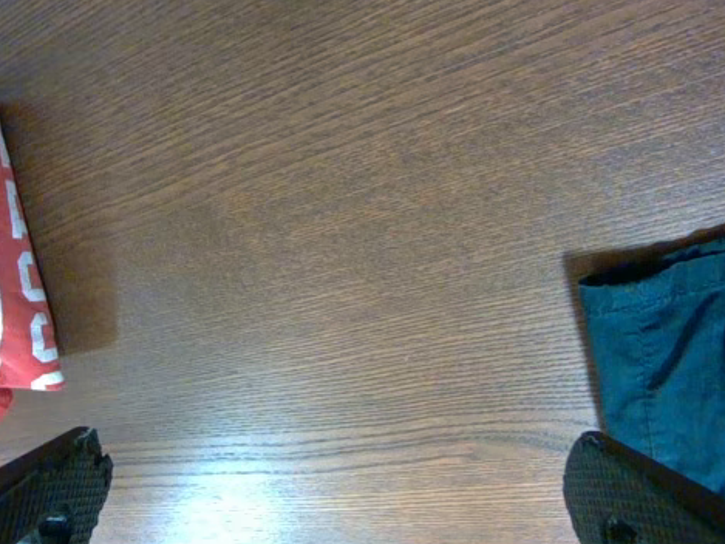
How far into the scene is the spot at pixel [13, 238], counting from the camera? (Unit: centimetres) Estimated at 28cm.
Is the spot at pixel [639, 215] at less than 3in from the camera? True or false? false
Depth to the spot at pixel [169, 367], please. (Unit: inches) 12in or so.
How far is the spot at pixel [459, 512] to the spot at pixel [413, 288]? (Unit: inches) About 5in apart.
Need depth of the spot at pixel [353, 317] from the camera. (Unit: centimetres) It's roughly 26cm from the lens.
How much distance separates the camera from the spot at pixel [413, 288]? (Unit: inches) 10in or so.
